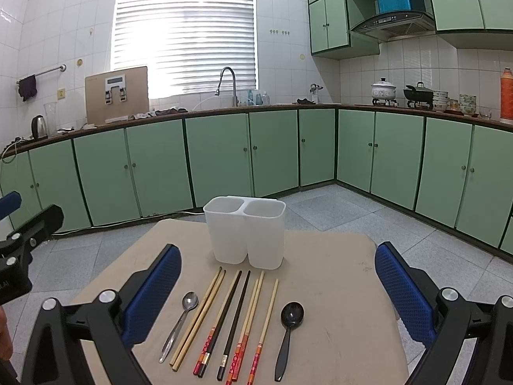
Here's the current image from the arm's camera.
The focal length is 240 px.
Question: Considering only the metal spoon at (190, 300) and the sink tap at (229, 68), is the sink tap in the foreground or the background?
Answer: the background

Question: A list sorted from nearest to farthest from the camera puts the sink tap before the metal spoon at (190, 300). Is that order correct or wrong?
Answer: wrong

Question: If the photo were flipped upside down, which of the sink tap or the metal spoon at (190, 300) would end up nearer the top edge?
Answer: the metal spoon

